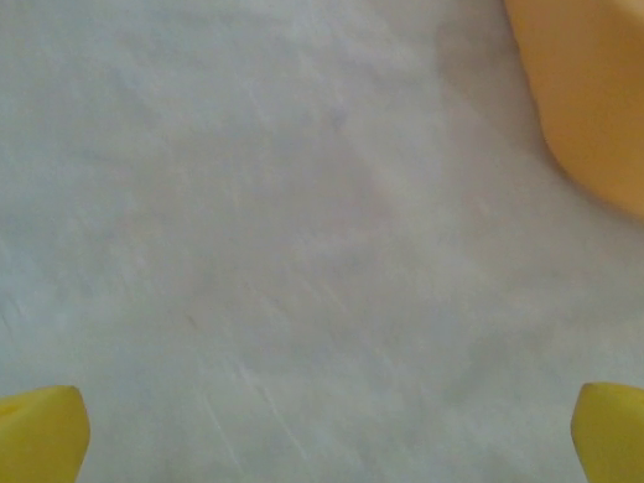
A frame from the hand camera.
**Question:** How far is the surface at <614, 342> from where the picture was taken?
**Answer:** around 12.9 cm

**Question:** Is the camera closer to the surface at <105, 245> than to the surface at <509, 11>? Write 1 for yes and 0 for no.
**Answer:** 1

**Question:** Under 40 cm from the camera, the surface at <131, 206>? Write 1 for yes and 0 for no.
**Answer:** 1

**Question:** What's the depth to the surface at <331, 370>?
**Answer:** around 12.9 cm

